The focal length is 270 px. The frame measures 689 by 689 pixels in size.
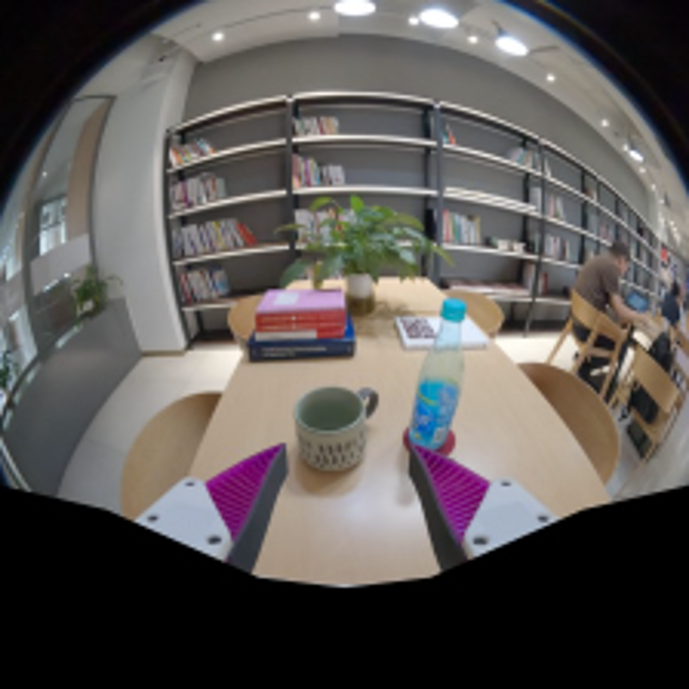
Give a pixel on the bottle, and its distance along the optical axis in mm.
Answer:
(438, 392), 329 mm

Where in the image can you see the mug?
(333, 429)

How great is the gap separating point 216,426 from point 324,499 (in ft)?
0.798

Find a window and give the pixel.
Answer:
[53, 223]

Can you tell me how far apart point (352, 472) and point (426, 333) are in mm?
447

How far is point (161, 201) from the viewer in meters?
1.549

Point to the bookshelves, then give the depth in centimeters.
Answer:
[370,192], 181.9 centimeters

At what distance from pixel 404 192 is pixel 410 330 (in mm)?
1484

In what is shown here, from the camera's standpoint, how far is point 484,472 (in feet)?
1.091

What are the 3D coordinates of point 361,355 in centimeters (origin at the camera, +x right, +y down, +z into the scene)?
(3.7, 2.8, 64.2)

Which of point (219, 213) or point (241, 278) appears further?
point (241, 278)

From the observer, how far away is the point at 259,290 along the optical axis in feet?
7.246

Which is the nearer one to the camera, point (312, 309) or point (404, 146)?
point (312, 309)

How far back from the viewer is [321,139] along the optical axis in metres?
1.454

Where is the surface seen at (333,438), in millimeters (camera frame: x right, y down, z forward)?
(-15, 116, 316)

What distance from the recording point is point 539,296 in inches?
82.53

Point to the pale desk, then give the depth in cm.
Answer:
(355,499), 31.5 cm

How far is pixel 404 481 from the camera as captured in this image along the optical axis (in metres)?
0.338

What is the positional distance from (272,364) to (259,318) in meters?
0.111

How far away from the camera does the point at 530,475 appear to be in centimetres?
30.5

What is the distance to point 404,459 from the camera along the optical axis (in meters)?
0.373

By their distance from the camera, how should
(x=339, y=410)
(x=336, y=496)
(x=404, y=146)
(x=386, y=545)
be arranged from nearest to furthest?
(x=386, y=545) → (x=336, y=496) → (x=339, y=410) → (x=404, y=146)
